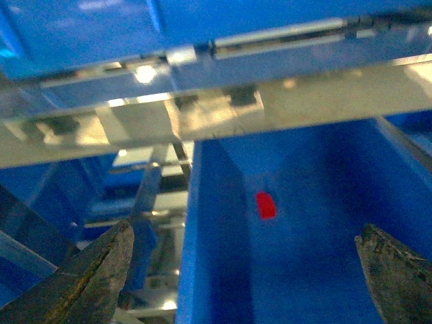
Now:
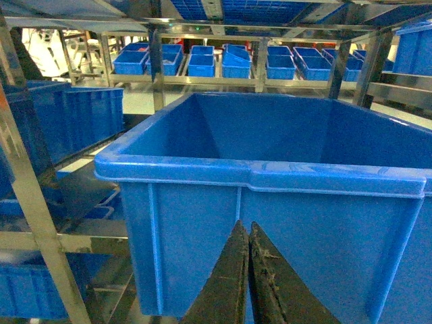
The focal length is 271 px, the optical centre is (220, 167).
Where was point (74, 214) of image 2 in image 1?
[135, 286]
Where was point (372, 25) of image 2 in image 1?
out of view
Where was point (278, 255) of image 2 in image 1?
on the gripper
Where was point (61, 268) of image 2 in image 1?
out of view
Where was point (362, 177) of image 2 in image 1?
out of view
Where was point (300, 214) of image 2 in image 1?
out of view
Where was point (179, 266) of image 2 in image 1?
out of view
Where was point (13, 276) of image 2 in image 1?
hidden
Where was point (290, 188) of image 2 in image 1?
out of view
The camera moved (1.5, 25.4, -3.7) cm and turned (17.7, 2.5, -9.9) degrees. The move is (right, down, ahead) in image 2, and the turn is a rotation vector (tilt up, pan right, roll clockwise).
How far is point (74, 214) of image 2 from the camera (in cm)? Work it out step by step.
In image 1: (135, 286)
Lens distortion: small
Corrected for the turn = (135, 286) rotated by (-17.7, -2.5, 9.9) degrees = (70, 386)
Disparity in y = 386 - 214 = 172 px
Pixels from centre = 386 - 167 = 219 px
Depth = (focal length × move down - pixels from centre × move ahead) / disparity = (271 × 25.4 - 219 × (-3.7)) / 172 = (6883.4 - (-810.3)) / 172 = 7693.7 / 172 = 44.7 cm
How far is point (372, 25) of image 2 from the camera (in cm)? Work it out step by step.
In image 1: out of view, so can't triangulate
Depth by eye ≈ 76.3 cm
